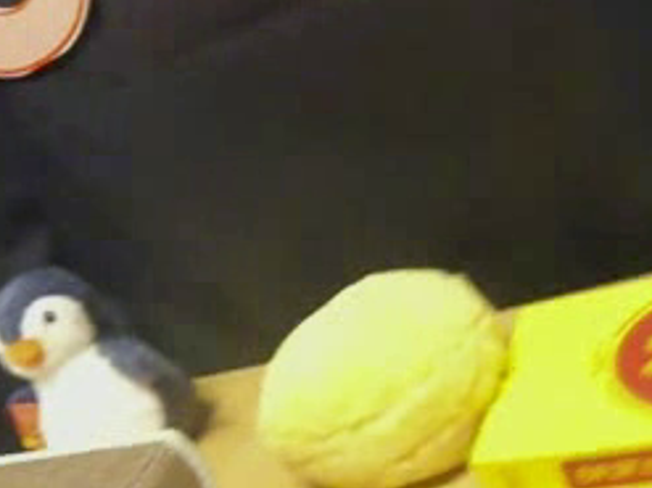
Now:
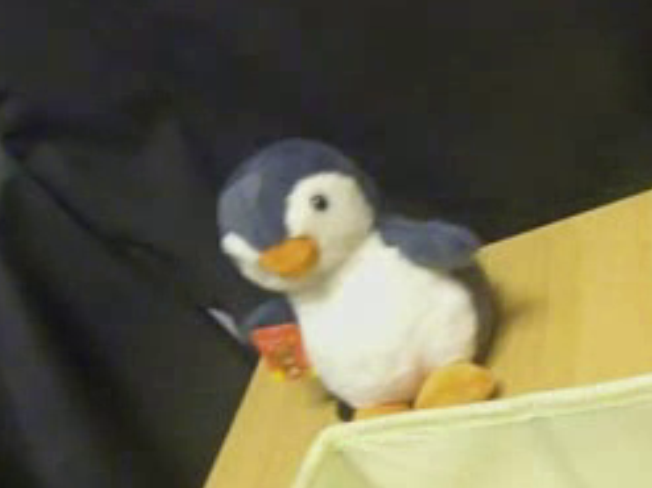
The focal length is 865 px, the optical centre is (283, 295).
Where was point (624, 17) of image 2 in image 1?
[358, 190]
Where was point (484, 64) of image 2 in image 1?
[251, 217]
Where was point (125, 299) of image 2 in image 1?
out of view
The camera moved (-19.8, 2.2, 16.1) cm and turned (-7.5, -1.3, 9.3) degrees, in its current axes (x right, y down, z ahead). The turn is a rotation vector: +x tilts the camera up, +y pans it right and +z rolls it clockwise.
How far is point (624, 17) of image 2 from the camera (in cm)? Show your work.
Match in image 1: (358, 190)
Lens distortion: too large to triangulate
Depth by eye ~ 58.2 cm
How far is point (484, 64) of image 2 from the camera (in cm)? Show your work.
Match in image 1: (251, 217)
Lens distortion: too large to triangulate
Depth by eye ~ 66.3 cm
